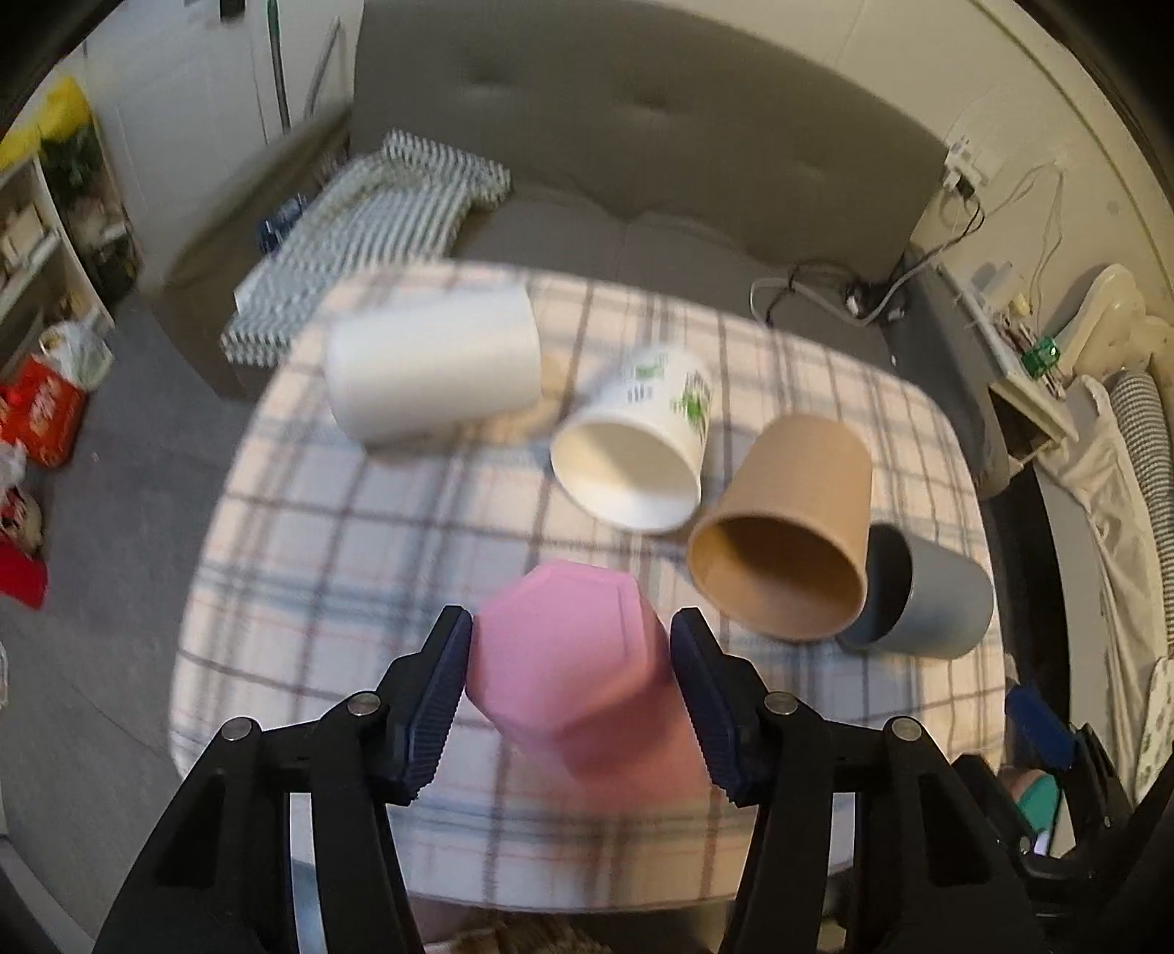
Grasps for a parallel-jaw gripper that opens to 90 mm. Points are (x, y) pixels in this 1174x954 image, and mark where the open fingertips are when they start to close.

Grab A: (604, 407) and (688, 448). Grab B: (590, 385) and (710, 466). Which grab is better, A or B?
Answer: B

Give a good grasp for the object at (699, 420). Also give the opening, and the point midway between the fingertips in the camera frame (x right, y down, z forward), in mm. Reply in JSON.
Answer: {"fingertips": [[583, 382], [718, 454]], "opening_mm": 76, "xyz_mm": [40, -41, 218]}

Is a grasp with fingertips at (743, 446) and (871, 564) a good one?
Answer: Yes

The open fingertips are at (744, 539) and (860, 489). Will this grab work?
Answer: No

